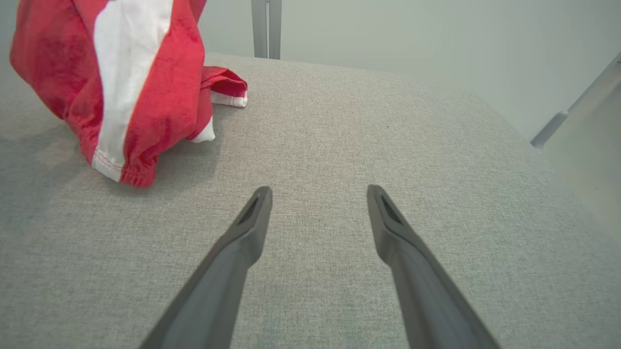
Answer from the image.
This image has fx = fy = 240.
range to point (402, 167) = 255 mm
point (237, 45) distance from lens = 675 mm
Euclidean point (402, 167)–point (111, 234) = 263 mm
depth at point (316, 324) = 157 mm
range point (84, 40) to point (514, 169) = 444 mm
point (514, 169) z distance from camera = 287 mm
depth reading for point (111, 234) = 170 mm
depth reading for point (84, 40) = 166 mm
